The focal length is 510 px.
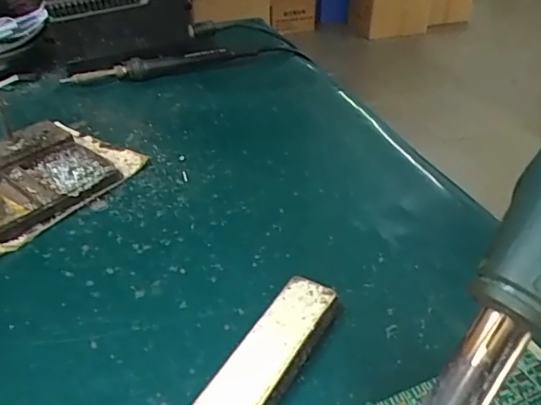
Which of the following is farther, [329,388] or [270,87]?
[270,87]

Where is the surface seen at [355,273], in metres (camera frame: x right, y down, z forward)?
(0.054, 0.045, 0.321)

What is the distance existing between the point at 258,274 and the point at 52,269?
13.3 centimetres

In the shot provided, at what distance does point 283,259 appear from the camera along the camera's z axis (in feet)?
1.093

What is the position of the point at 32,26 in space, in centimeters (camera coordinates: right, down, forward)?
(-26.8, -19.9, 57.1)

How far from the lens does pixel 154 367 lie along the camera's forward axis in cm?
26.6

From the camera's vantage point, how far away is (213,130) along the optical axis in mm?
471

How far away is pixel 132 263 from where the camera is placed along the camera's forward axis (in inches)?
12.97

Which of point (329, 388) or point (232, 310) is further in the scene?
point (232, 310)

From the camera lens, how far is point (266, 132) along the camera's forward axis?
46.5cm

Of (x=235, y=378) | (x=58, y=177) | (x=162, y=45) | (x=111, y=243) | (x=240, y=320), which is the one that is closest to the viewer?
(x=235, y=378)

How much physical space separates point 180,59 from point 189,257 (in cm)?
31.2

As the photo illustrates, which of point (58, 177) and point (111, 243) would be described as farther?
point (58, 177)

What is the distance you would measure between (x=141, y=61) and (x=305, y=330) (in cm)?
39.9

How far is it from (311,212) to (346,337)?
11.3 cm

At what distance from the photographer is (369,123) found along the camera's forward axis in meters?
0.468

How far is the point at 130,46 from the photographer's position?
0.561m

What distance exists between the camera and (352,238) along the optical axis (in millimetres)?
348

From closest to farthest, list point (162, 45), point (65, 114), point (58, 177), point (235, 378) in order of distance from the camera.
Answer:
1. point (235, 378)
2. point (58, 177)
3. point (65, 114)
4. point (162, 45)

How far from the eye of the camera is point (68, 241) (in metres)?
0.347

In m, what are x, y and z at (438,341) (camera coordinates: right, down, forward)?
(0.092, 0.076, 0.276)

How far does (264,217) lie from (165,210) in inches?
2.93

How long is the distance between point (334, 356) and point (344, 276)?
0.062 metres
